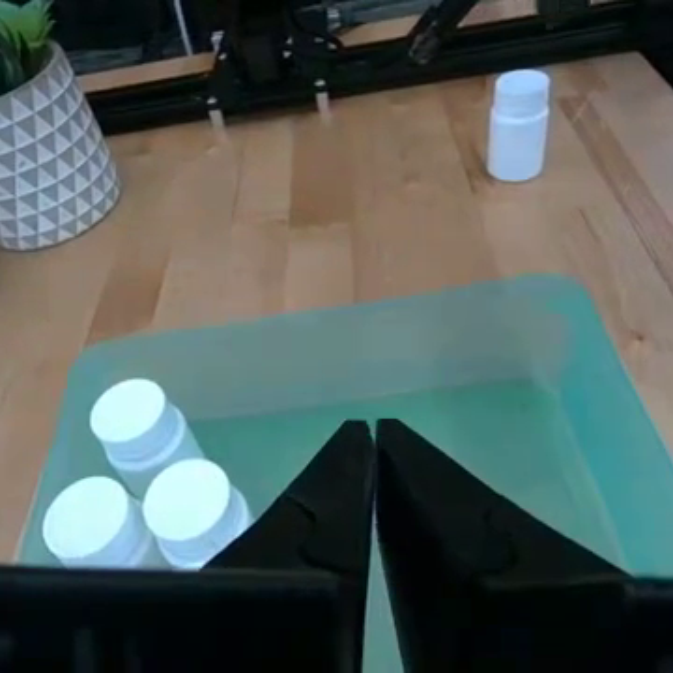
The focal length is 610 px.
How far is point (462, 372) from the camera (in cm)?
33.5
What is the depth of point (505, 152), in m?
0.46
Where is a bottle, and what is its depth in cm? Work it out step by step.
Pixel: (518, 131)
Endpoints: (514, 179), (523, 71)
Span in the image = sqrt((523 - 514)**2 + (179 - 71)**2) = 108 px
True span ~ 7.7 cm
Distance = focal length * true span / span in the image = 610 * 7.7 / 108 = 43.5 cm
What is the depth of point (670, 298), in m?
0.36
